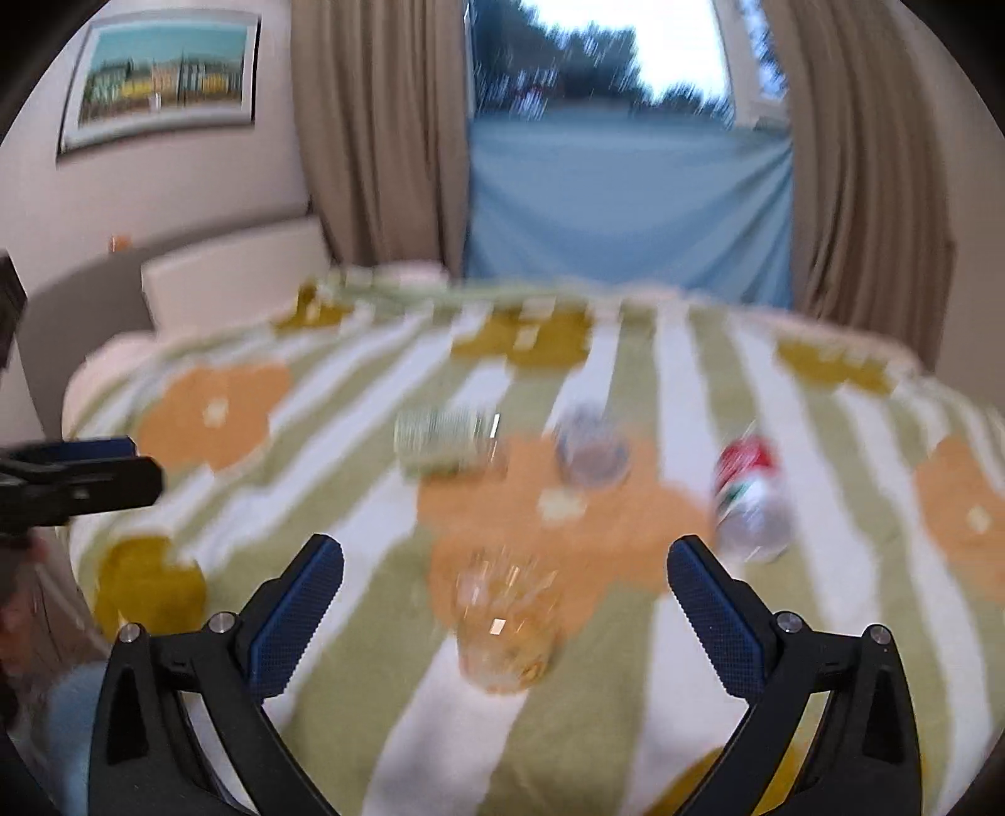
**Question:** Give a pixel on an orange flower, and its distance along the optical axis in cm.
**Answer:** 565,520, 32.1 cm

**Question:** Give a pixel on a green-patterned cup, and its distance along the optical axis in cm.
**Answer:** 446,442, 36.4 cm

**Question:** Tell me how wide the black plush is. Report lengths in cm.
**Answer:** Not in view.

